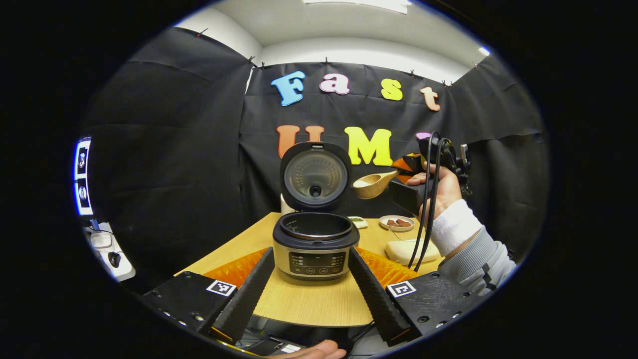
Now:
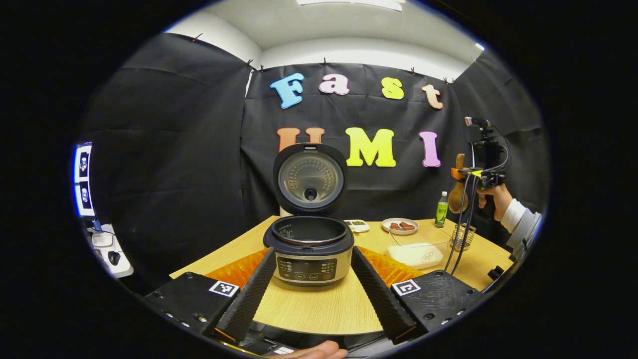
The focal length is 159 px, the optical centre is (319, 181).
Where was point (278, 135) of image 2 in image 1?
[278, 133]
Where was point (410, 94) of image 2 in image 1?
[408, 96]
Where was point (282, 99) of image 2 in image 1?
[282, 97]
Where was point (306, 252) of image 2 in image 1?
[317, 246]
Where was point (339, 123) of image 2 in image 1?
[338, 122]
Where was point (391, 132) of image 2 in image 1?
[388, 132]
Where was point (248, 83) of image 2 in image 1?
[249, 79]
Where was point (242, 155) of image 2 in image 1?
[242, 152]
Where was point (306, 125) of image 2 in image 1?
[305, 123]
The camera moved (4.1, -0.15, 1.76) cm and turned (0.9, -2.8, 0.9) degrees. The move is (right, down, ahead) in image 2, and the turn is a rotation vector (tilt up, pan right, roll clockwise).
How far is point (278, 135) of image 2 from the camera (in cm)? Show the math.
Match in image 1: (278, 133)
Lens distortion: too large to triangulate
Estimated depth ≈ 102.9 cm
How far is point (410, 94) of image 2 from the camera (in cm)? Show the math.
Match in image 1: (408, 96)
Lens distortion: too large to triangulate
Estimated depth ≈ 94.7 cm
